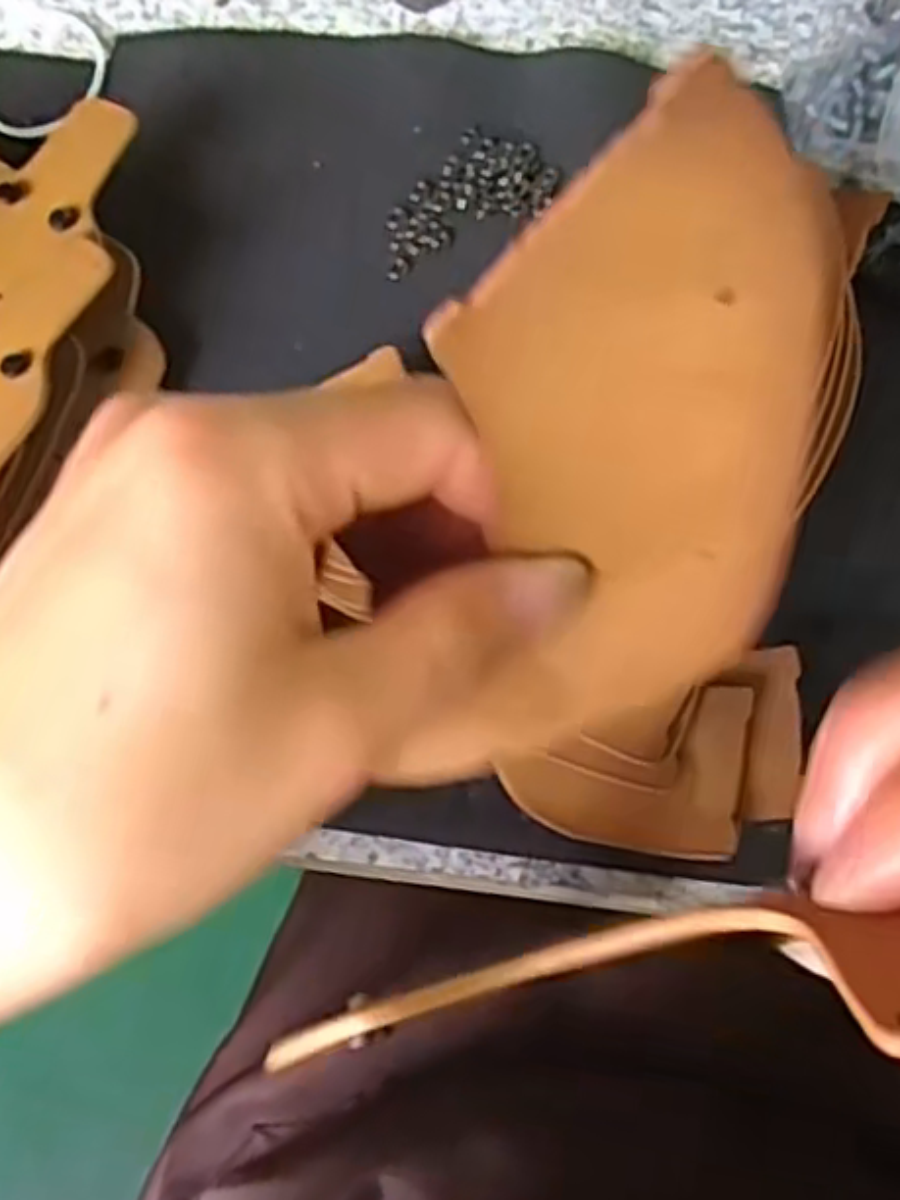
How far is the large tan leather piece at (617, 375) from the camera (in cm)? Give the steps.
Edges: (660, 80), (598, 732)
Physical size ≈ 10.2 cm
Size in pixels = sqrt((660 - 598)^2 + (732 - 80)^2) = 655 px
Focal length ≈ 1100 px
Distance = focal length * physical size / size in pixels = 1100 * 10.2 / 655 = 17.1 cm
